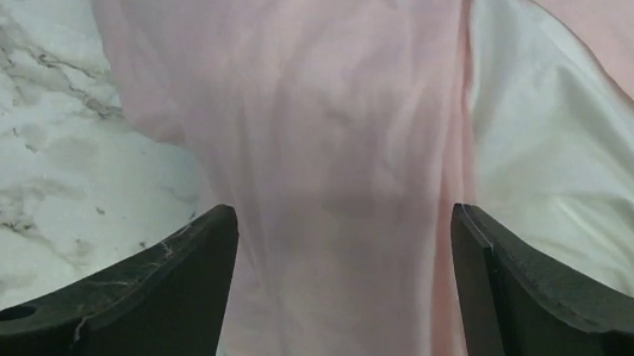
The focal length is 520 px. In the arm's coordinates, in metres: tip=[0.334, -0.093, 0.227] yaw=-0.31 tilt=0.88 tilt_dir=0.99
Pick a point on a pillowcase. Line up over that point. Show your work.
Pillowcase: pixel (339, 73)
Going straight down, the gripper lands at: (313, 197)
Offset right in the image ≈ 0.007 m
Offset up in the image ≈ 0.045 m
Image right, in the arm's axes = (cos(yaw), sin(yaw)) = (cos(-0.31), sin(-0.31)) = (0.952, -0.305)
Image up, in the arm's axes = (-sin(yaw), cos(yaw)) = (0.305, 0.952)
Move = offset right · image right + offset up · image up = 0.007 · (0.952, -0.305) + 0.045 · (0.305, 0.952) = (0.020, 0.041) m
New position = tip + move = (0.334, -0.093) + (0.020, 0.041) = (0.354, -0.052) m
Length of the move = √(0.020² + 0.041²) = 0.046 m
Lined up before moving (within 0.02 m)? 0.046 ≥ 0.02, so no
